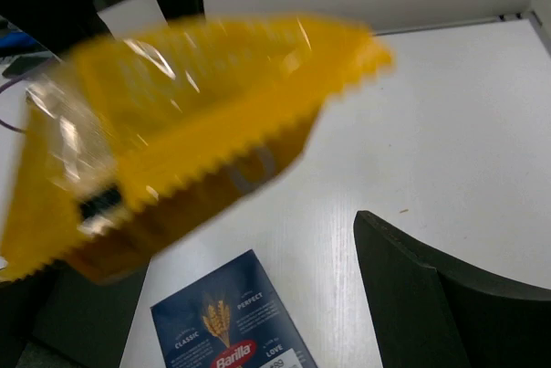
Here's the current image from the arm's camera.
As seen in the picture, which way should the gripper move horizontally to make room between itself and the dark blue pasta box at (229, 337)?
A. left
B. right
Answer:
B. right
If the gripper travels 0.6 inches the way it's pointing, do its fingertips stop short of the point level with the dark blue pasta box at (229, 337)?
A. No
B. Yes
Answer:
B. Yes
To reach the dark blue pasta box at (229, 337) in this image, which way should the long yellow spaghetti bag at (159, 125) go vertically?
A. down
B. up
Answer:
A. down
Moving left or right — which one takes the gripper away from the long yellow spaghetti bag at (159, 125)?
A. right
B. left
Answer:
A. right
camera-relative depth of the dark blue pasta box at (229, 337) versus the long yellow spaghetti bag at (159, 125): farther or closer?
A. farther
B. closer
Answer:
A. farther
